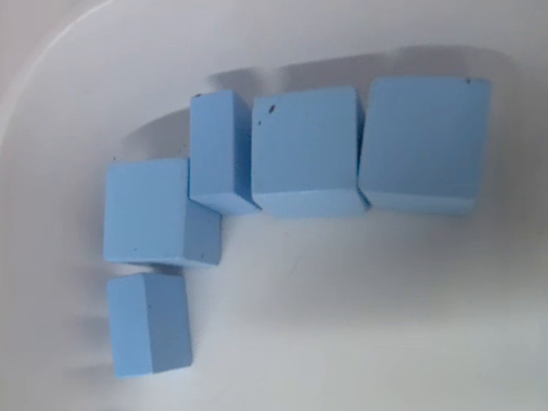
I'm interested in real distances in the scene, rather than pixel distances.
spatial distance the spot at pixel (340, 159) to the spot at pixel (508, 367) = 7 cm
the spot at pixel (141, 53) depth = 16 cm
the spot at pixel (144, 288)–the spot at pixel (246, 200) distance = 4 cm
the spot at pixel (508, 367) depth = 16 cm
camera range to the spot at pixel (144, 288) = 17 cm
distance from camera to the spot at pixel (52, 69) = 15 cm
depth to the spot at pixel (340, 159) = 16 cm
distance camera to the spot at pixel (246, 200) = 17 cm
